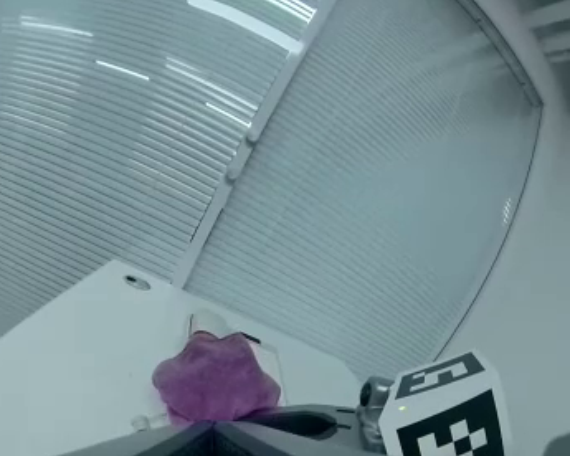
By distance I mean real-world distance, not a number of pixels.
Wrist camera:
| pixel (x=164, y=217) / pixel (x=133, y=242) distance | 4 in |
| farthest of pixel (x=294, y=190) and pixel (x=156, y=273) | pixel (x=294, y=190) |
| depth at pixel (x=256, y=251) | 28 in |
| pixel (x=260, y=80) camera distance | 26 in |
| camera-to-pixel (x=164, y=217) distance | 24 in |
| range pixel (x=256, y=251) to pixel (x=260, y=80) | 18 in |
| pixel (x=76, y=243) to pixel (x=294, y=190) dist | 24 in |
| depth of pixel (x=133, y=242) | 23 in |
